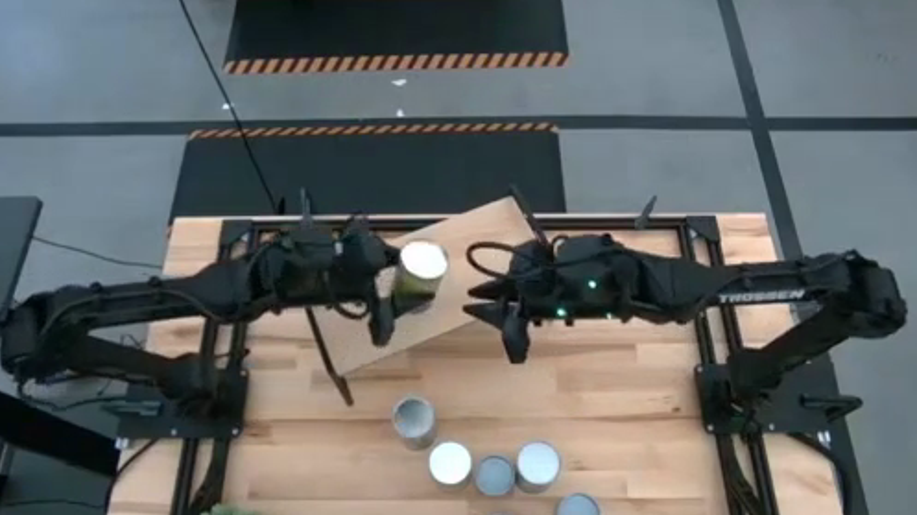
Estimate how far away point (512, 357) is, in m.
0.72
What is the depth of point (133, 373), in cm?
81.3
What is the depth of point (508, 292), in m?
0.81
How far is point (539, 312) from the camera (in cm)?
74.9
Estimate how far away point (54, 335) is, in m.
0.67
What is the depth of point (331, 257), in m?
0.78
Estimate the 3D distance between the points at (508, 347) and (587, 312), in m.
0.11
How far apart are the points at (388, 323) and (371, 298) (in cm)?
6.0
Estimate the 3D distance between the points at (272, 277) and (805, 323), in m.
0.70
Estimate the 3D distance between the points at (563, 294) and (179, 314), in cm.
47.0
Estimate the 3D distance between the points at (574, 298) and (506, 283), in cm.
11.0
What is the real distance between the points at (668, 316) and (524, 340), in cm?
17.1
